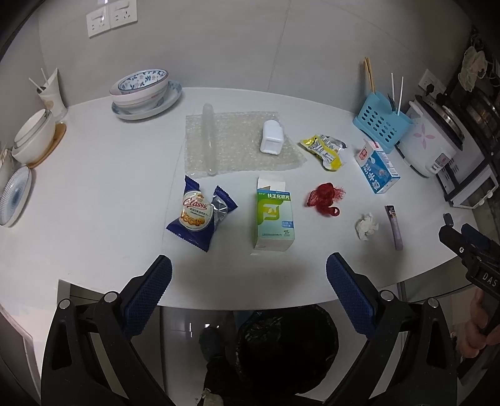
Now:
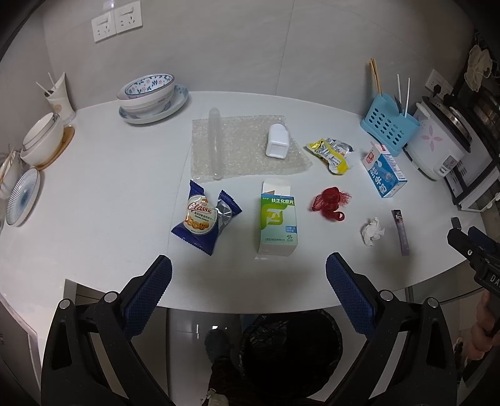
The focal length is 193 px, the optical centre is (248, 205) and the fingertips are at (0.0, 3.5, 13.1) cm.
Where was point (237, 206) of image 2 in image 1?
[233, 202]
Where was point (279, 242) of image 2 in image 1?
[276, 237]
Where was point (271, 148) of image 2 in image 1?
[265, 144]
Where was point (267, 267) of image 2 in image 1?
[264, 263]
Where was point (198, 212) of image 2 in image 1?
[194, 208]
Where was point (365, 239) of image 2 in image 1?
[359, 234]
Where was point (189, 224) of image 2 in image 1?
[185, 220]
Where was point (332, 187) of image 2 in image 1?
[327, 183]
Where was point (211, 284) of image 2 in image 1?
[208, 281]
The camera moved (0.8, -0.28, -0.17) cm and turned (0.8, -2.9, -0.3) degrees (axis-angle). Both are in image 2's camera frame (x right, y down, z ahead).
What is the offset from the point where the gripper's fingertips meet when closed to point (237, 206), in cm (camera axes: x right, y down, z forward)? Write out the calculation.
In image 1: (233, 202)
Lens distortion: small
Corrected for the turn = (233, 202) rotated by (-0.8, 2.9, 0.3) degrees = (243, 205)
Disparity in x = 243 - 237 = 6 px, too small to triangulate
Depth by eye ≈ 29.2 cm
Right of the camera = (x - centre x) · depth / focal length = (237 - 248) · 29.2 / 193 = -1.7 cm
Down from the camera = (y - centre y) · depth / focal length = (206 - 205) · 29.2 / 193 = 0.2 cm
From the fingertips = (right, down, depth) - fingertips = (-1.7, 0.2, 29.2) - (0.0, 3.5, 13.1) = (-1.7, -3.3, 16.1) cm
Between the fingers? no
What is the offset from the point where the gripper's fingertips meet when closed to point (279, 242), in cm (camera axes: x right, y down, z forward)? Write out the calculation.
In image 1: (276, 237)
Lens distortion: small
Corrected for the turn = (276, 237) rotated by (-0.8, 2.9, 0.3) degrees = (286, 240)
Disparity in x = 286 - 279 = 7 px, too small to triangulate
Depth by eye ≈ 23.5 cm
Right of the camera ≈ 3.9 cm
Down from the camera ≈ 4.6 cm
From the fingertips = (right, down, depth) - fingertips = (3.9, 4.6, 23.5) - (0.0, 3.5, 13.1) = (3.9, 1.1, 10.4) cm
Between the fingers? no
